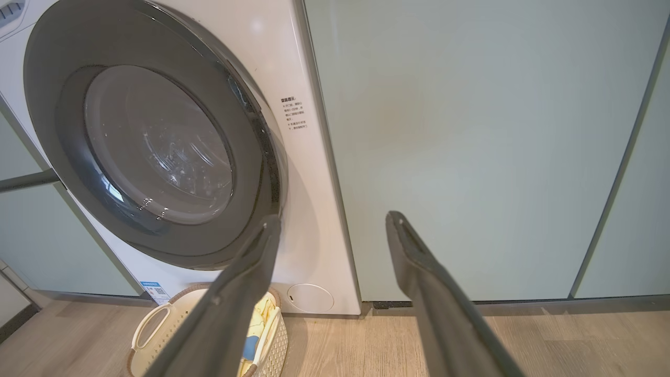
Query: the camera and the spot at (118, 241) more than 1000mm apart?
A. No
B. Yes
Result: A
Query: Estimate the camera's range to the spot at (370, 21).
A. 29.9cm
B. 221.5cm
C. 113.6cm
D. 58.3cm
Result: A
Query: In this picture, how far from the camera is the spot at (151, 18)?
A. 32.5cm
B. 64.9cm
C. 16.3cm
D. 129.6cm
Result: A
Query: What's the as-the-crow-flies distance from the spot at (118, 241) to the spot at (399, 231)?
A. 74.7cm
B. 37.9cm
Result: A
